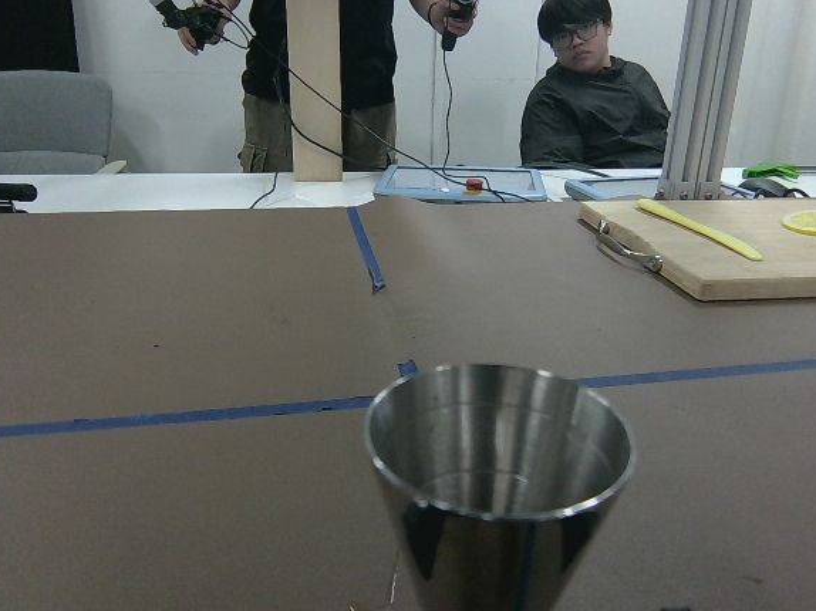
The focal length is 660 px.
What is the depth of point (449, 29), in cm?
141.4
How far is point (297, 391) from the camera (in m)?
0.353
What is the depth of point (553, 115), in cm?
184.4
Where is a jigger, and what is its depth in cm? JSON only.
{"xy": [502, 462], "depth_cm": 14.3}
